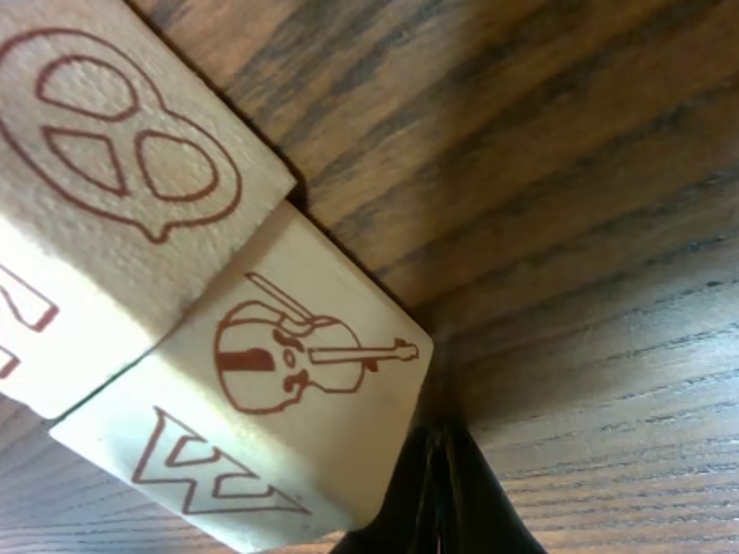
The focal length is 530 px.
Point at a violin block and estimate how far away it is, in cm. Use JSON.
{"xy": [249, 426], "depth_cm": 5.4}
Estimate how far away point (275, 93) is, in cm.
6.3
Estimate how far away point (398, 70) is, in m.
0.058
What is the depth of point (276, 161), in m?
0.066
